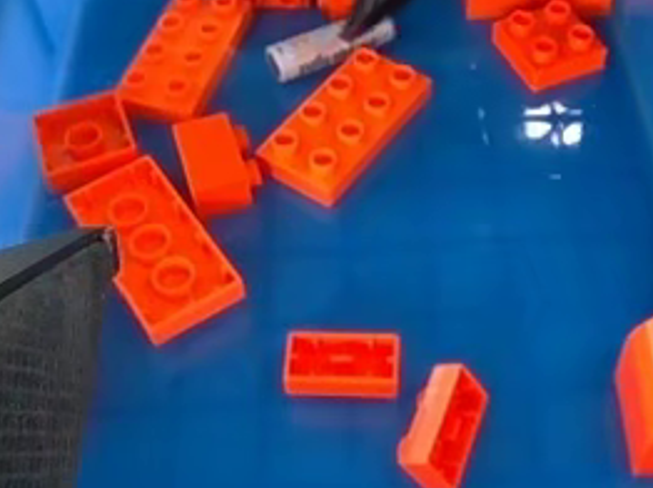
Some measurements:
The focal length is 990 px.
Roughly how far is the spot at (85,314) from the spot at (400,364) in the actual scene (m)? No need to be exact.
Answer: 0.18 meters
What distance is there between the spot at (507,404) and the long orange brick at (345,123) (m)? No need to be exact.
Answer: 0.10 meters
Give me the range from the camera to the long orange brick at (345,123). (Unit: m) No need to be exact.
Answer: 0.31 meters
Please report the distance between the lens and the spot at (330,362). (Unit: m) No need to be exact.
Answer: 0.26 meters
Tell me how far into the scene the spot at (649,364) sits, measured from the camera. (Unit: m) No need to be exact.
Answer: 0.24 meters
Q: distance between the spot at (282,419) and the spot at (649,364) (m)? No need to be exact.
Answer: 0.10 meters
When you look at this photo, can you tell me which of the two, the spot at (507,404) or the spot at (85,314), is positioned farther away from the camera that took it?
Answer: the spot at (507,404)
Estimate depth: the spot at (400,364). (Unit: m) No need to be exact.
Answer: 0.27 meters
